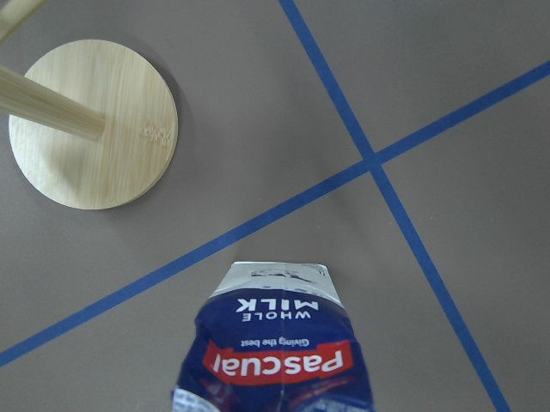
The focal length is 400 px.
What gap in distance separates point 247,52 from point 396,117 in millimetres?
124

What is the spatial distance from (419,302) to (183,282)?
0.602 ft

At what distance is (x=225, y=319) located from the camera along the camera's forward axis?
168 mm

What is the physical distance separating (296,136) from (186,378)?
0.221 meters

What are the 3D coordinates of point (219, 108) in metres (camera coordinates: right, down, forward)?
(-0.043, -0.077, 0.307)

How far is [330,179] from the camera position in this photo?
12.10 inches

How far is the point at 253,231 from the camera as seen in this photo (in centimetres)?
30.9

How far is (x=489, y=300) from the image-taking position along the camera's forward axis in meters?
0.308

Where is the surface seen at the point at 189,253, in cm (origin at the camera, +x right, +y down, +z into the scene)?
(-6.7, 3.5, 31.0)

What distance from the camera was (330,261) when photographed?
1.013ft

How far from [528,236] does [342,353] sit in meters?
0.236

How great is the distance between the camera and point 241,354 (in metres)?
0.152

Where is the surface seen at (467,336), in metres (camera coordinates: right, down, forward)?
(0.148, 0.099, 0.308)

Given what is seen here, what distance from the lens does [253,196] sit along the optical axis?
0.308m

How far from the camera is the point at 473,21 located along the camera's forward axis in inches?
11.96

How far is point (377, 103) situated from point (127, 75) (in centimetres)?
18.9

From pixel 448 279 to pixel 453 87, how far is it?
5.81 inches

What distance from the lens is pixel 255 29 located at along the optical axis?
30.6 cm
